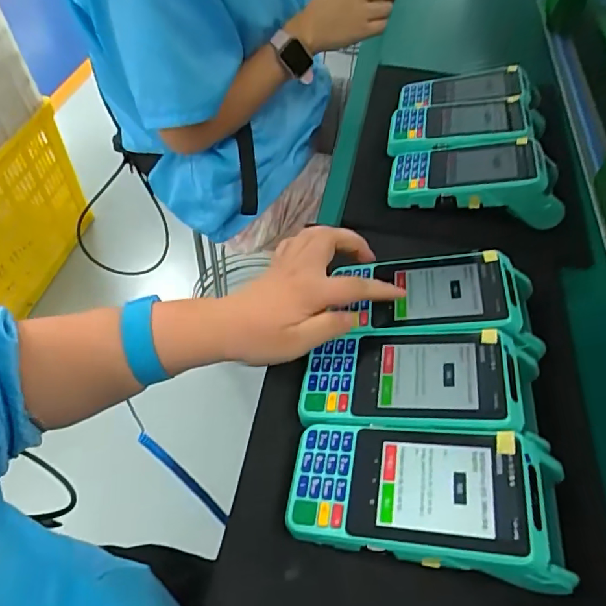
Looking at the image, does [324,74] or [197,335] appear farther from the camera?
[324,74]

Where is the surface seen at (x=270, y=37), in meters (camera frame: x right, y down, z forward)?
(-0.043, -0.345, 0.631)

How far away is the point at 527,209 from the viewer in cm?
47.1

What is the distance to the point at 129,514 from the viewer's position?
0.531m

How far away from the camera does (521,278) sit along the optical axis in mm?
398

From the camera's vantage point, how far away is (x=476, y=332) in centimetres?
34.9

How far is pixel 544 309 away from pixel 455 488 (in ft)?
0.726

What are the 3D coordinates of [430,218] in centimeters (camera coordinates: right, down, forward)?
(13.1, -8.6, 49.7)

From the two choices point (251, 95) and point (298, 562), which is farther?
point (251, 95)

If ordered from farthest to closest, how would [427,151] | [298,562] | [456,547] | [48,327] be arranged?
[427,151] → [48,327] → [298,562] → [456,547]

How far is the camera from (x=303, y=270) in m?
0.368

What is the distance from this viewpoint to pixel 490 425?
30.2 centimetres

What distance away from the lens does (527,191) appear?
45.7cm

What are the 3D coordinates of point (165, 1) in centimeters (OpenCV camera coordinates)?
(-14.9, -32.8, 52.7)

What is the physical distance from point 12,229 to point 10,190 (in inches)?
4.51

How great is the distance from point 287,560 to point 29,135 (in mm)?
1342

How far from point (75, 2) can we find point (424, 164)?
0.448m

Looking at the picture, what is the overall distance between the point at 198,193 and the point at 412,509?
0.585 metres

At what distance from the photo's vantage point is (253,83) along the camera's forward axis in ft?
2.103

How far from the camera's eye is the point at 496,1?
0.990 m

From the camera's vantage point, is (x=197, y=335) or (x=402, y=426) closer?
(x=402, y=426)

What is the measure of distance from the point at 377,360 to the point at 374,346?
0.043 feet

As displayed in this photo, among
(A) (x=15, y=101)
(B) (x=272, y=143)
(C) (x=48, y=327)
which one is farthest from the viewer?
(A) (x=15, y=101)
